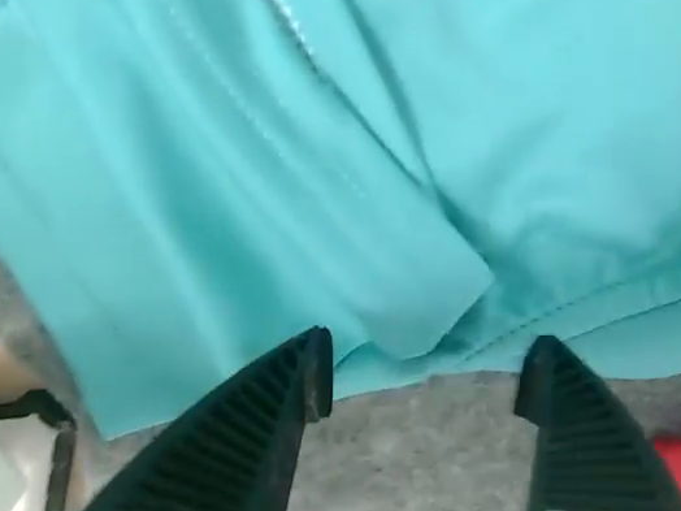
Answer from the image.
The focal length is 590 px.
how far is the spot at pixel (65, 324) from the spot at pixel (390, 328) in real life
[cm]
10

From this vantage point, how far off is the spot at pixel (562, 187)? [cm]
15

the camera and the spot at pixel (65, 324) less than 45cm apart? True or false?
true

